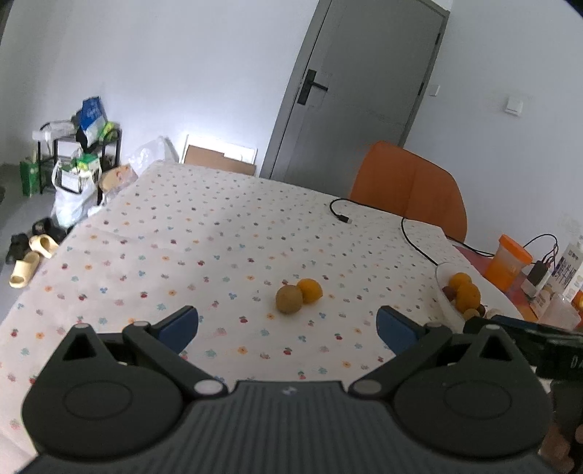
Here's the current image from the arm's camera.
Would you say the brownish round fruit near <288, 298> is wider than 6 centimeters? Answer: No.
